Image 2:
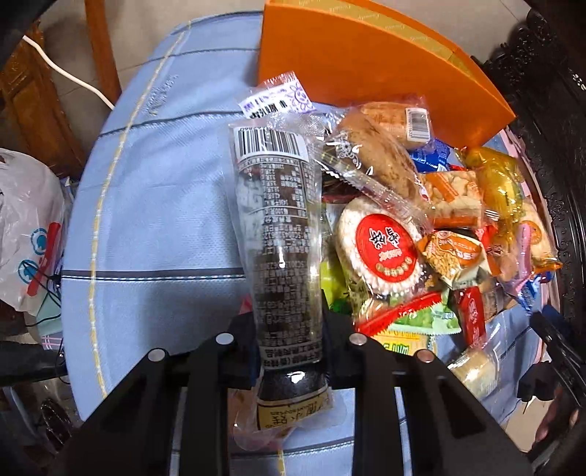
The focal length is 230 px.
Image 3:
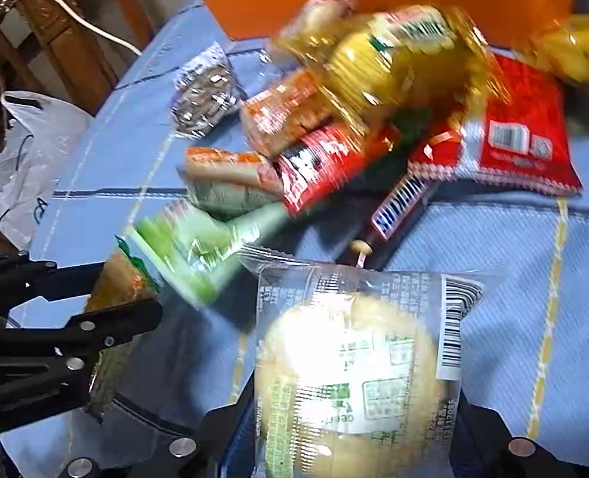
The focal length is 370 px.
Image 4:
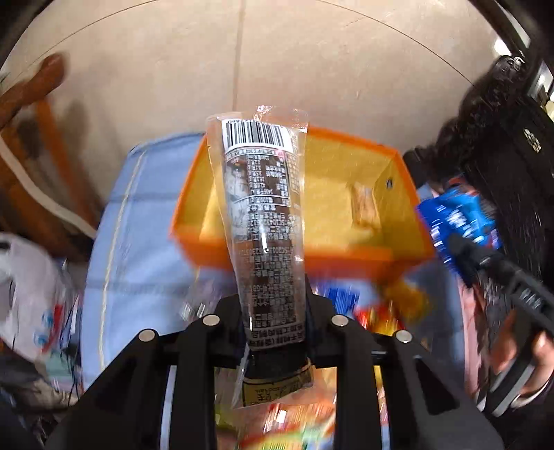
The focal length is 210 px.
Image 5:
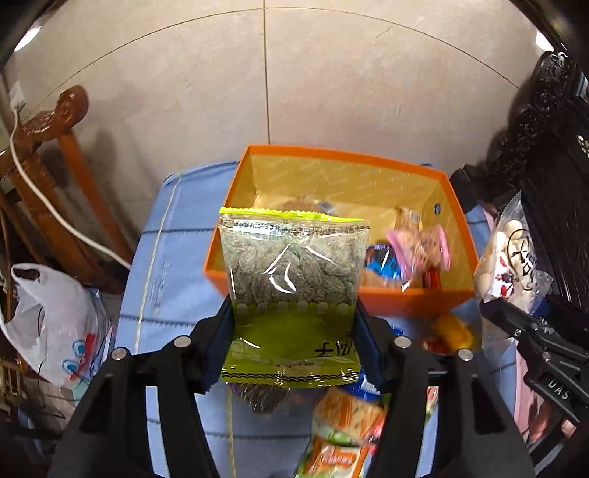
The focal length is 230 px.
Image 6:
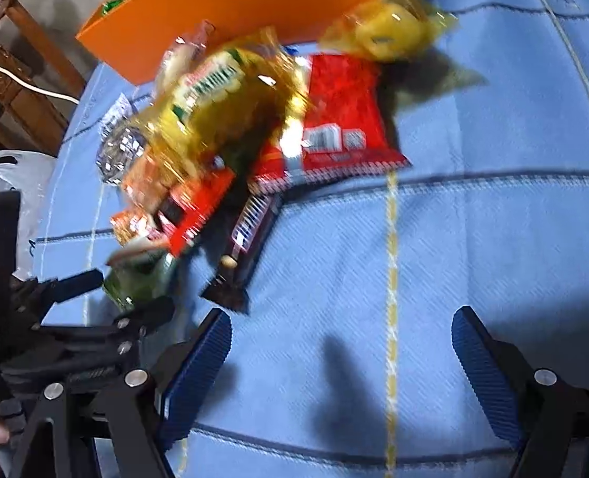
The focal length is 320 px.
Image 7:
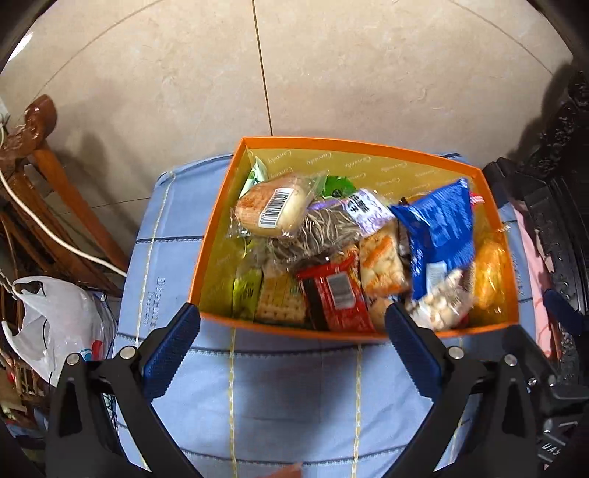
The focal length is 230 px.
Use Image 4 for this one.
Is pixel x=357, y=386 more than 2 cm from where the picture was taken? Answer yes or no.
yes

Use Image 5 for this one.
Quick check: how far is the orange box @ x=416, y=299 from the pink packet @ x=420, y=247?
Straight line: 9.6 cm.

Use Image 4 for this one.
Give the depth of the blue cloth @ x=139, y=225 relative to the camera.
I'd say 31.0 cm.

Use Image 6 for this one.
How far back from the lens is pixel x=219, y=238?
The camera is 22.5 cm from pixel x=219, y=238.

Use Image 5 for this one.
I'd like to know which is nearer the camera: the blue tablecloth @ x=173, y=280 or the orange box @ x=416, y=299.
The orange box sits closer.

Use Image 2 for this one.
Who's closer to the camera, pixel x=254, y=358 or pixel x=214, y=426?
Pixel x=214, y=426, it seems.

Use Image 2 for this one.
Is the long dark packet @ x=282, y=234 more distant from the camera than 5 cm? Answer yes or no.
yes

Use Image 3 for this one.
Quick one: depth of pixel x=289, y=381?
About 8.9 cm from the camera.

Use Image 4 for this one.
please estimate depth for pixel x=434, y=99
Around 30.9 cm.

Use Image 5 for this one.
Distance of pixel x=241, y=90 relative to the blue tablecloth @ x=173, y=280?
I'd say 32.6 cm.

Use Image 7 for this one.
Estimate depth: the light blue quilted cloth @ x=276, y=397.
22.7 cm from the camera.

